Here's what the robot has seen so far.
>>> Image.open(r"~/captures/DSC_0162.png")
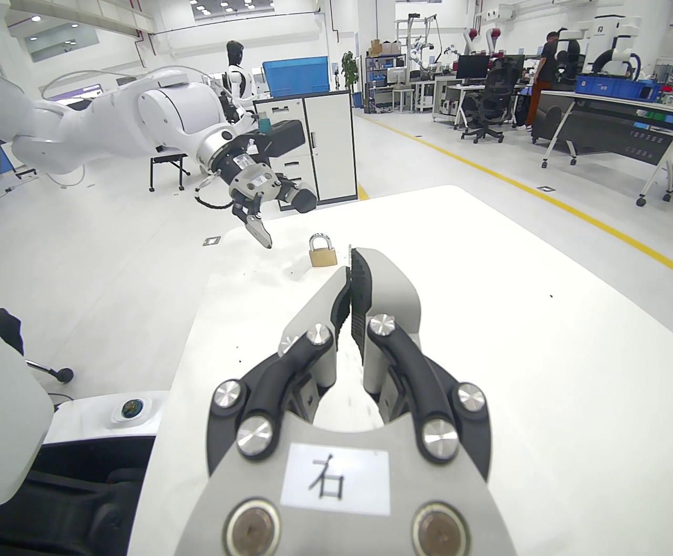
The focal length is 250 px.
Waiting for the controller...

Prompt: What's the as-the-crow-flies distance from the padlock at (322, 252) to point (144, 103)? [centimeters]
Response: 33.9 centimeters

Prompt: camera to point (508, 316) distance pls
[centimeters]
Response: 31.5 centimeters

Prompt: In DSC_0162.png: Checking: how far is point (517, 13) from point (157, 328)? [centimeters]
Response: 828.2 centimeters

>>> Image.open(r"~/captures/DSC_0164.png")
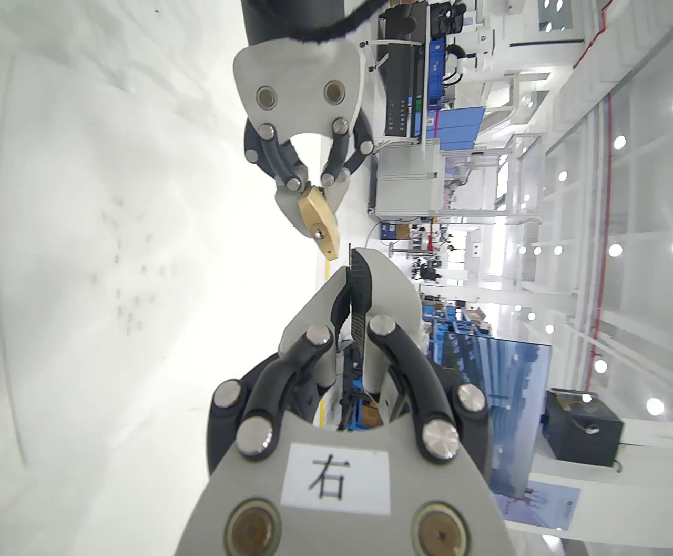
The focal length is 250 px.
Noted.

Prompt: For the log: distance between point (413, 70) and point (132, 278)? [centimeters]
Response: 339.6 centimeters

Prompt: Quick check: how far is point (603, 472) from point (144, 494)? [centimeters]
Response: 333.6 centimeters

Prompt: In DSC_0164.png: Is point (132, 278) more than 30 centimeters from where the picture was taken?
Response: no

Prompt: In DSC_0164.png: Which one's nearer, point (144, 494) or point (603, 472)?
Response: point (144, 494)

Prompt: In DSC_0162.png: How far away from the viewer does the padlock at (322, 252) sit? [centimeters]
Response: 43.4 centimeters

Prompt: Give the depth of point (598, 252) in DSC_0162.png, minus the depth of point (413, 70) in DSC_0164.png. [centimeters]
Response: -119.5 centimeters

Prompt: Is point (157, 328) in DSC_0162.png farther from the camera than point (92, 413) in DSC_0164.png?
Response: yes

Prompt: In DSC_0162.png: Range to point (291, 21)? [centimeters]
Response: 509.7 centimeters

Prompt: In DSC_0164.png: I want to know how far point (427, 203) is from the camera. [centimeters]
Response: 312.6 centimeters

